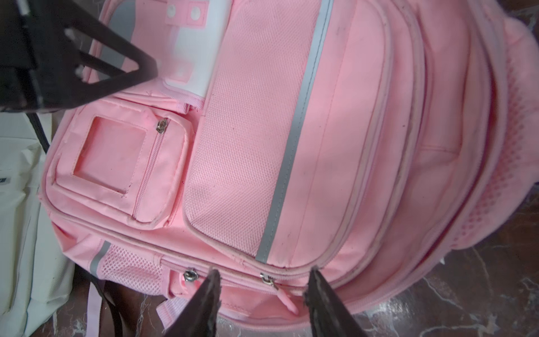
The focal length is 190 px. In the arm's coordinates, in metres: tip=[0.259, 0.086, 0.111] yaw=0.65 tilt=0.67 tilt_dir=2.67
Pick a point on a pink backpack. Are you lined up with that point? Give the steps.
Pink backpack: at (345, 152)
Spot straight below the gripper: (287, 248)
Offset right in the picture ≈ 0.044 m
Offset up in the picture ≈ 0.068 m
Picture right, in the arm's axes = (cos(yaw), sin(yaw)) = (cos(0.65), sin(0.65)) = (0.796, 0.605)
Picture up, in the arm's axes = (-sin(yaw), cos(yaw)) = (-0.605, 0.796)
Move = offset right × picture right + offset up × picture up = 0.044 × (0.796, 0.605) + 0.068 × (-0.605, 0.796) = (-0.006, 0.081) m
Goal = tip + move = (0.259, 0.086) + (-0.006, 0.081) = (0.253, 0.167) m
Distance to move = √((-0.006)² + 0.081²) = 0.081 m
Lined up (within 0.02 m)? 0.081 ≥ 0.02, so no
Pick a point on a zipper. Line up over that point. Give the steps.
Zipper: at (163, 123)
Spot straight below the gripper: (287, 248)
Offset right in the picture ≈ -0.128 m
Offset up in the picture ≈ 0.107 m
Picture right, in the arm's axes = (cos(yaw), sin(yaw)) = (cos(0.65), sin(0.65)) = (0.796, 0.605)
Picture up, in the arm's axes = (-sin(yaw), cos(yaw)) = (-0.605, 0.796)
Move = offset right × picture right + offset up × picture up = -0.128 × (0.796, 0.605) + 0.107 × (-0.605, 0.796) = (-0.167, 0.008) m
Goal = tip + move = (0.259, 0.086) + (-0.167, 0.008) = (0.092, 0.094) m
Distance to move = √((-0.167)² + 0.008²) = 0.167 m
Lined up to begin with (within 0.02 m)? 0.167 ≥ 0.02, so no
